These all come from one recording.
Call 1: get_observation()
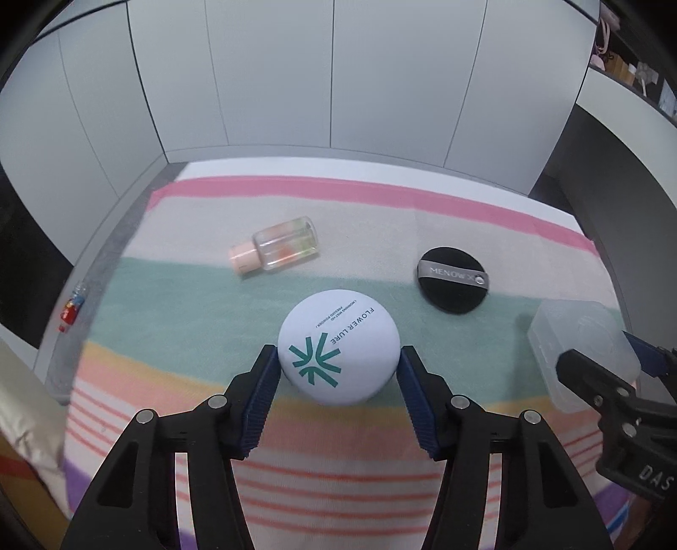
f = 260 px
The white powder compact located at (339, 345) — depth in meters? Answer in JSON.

{"result_m": 0.105}

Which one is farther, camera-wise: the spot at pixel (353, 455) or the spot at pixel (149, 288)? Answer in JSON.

{"result": "spot at pixel (149, 288)"}

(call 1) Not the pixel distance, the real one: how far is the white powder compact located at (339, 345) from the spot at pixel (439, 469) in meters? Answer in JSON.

{"result_m": 0.095}

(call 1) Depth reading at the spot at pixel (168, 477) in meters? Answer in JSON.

{"result_m": 0.046}

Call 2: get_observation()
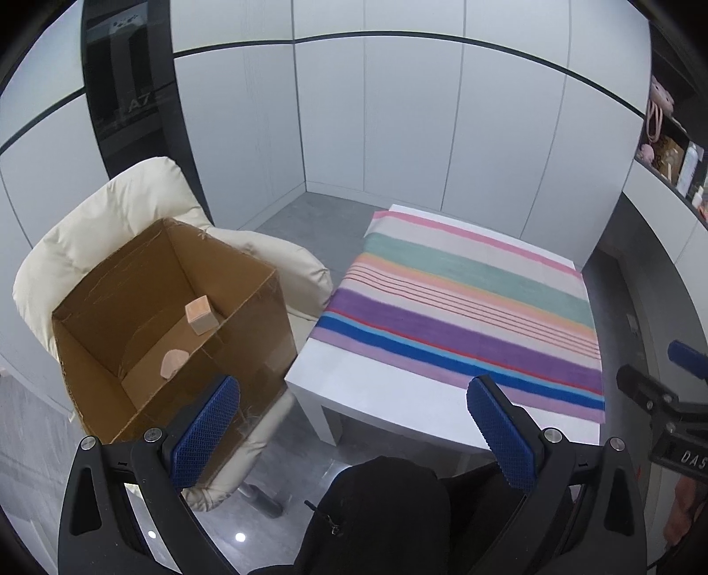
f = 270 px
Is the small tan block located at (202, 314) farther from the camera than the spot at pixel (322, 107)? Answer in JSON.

{"result": false}

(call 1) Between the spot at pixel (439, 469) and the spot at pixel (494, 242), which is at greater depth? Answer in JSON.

{"result": "spot at pixel (494, 242)"}

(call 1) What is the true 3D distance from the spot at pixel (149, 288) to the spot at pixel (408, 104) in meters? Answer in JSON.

{"result_m": 0.926}

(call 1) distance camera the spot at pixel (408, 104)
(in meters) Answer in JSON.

{"result_m": 0.717}

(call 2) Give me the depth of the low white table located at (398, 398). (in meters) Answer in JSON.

{"result_m": 0.354}

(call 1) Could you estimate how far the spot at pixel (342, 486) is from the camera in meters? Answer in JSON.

{"result_m": 0.106}

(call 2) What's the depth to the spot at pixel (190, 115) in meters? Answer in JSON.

{"result_m": 0.752}

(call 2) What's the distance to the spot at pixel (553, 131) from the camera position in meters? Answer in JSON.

{"result_m": 0.762}

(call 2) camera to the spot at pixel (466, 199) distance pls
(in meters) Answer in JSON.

{"result_m": 1.240}

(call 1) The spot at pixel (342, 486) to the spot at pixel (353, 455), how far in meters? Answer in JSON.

{"result_m": 0.019}

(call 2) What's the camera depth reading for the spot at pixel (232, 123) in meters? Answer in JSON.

{"result_m": 0.954}

